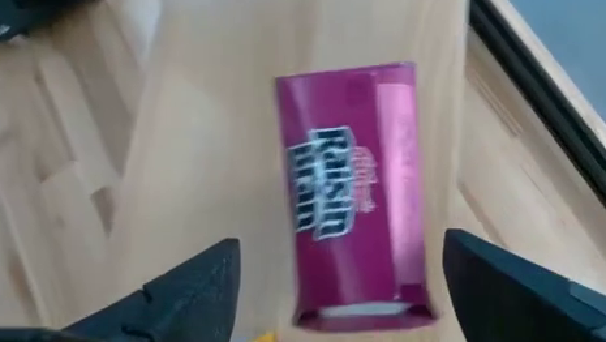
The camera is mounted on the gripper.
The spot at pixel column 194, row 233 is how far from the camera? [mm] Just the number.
243
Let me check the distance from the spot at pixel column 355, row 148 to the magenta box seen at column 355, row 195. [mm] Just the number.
12
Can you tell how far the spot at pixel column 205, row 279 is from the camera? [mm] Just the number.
77
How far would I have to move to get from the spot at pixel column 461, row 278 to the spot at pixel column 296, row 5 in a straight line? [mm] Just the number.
223
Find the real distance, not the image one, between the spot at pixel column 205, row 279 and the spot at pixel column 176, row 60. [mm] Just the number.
225
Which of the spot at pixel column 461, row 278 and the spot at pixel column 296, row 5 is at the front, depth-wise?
spot at pixel column 461, row 278
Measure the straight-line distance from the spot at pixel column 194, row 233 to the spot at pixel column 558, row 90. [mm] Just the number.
327
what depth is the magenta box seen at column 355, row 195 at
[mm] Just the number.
105
